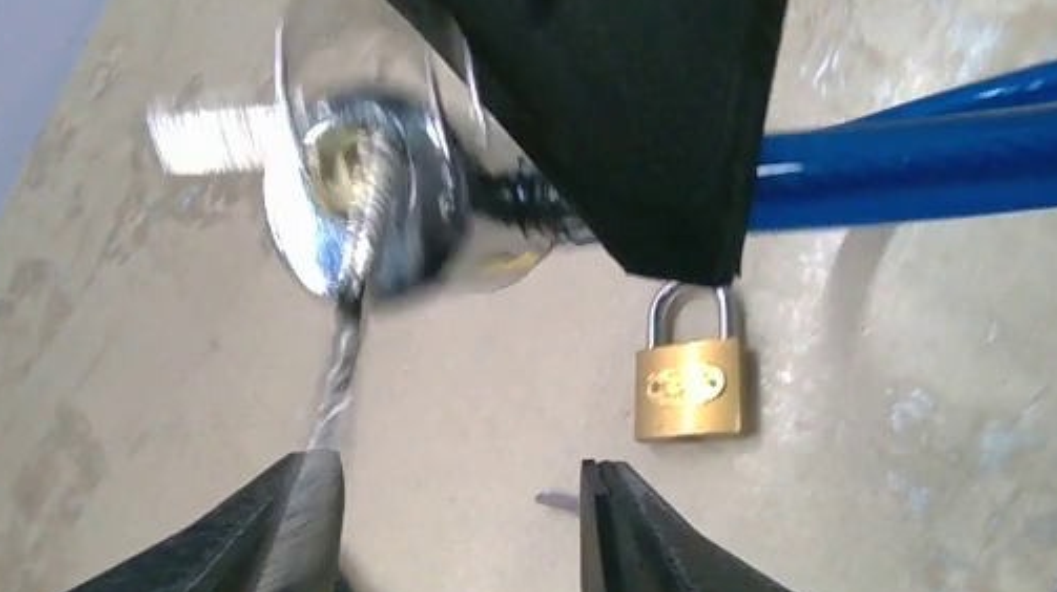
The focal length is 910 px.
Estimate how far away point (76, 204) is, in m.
0.604
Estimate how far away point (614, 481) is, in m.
0.126
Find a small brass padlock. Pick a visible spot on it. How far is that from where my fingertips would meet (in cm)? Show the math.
Where the fingertips would meet: at (456, 475), depth ≈ 14.8 cm
Small brass padlock: at (686, 372), depth ≈ 29.0 cm
Forward = object depth - fingertip depth = 29.0 - 14.8 = 14.2 cm
Right of the fingertips ≈ 6.6 cm
Down from the fingertips ≈ -1.0 cm
Distance = √(forward² + right² + down²) = √(14.2² + 6.6² + (-1.0)²) = 15.7 cm
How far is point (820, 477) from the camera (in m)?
0.268
